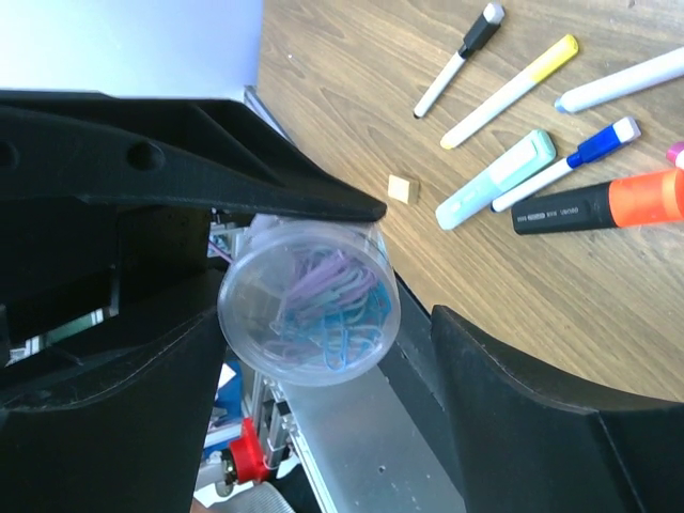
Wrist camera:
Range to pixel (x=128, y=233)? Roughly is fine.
15 centimeters
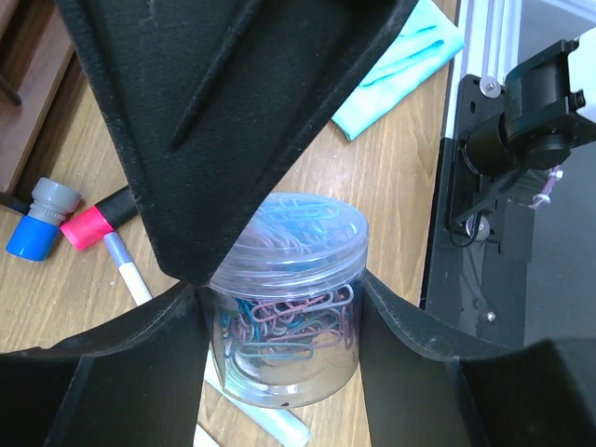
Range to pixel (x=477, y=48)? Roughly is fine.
46 centimeters
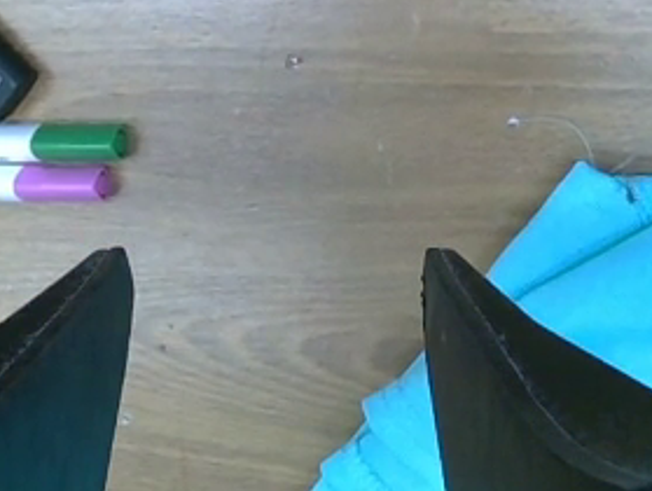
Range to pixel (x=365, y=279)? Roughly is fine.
30 centimeters
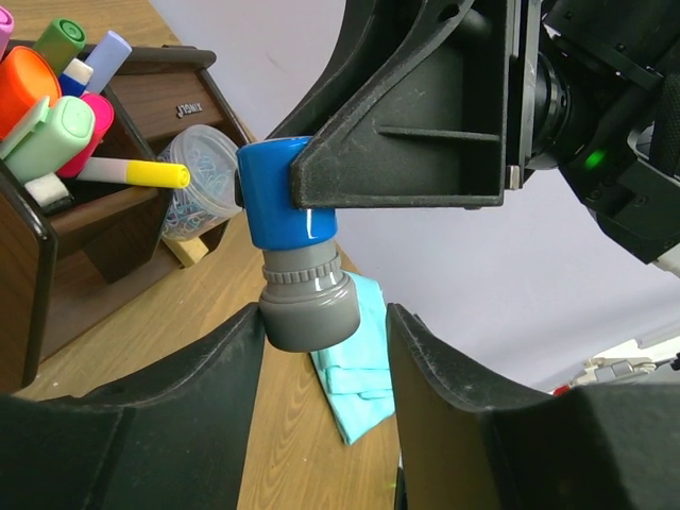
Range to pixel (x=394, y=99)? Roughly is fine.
13 centimeters
